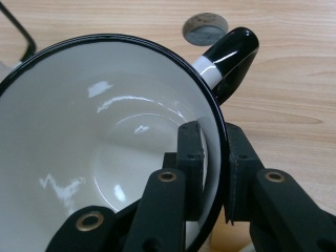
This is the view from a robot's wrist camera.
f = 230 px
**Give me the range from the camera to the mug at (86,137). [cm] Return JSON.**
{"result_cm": 13.3}

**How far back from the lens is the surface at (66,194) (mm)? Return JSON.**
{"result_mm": 126}

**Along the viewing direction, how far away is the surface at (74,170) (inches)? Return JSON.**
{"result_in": 5.2}

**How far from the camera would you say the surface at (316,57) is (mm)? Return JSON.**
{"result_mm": 202}

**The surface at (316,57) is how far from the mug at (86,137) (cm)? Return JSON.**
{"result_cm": 21.0}

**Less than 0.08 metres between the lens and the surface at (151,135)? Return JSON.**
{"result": false}

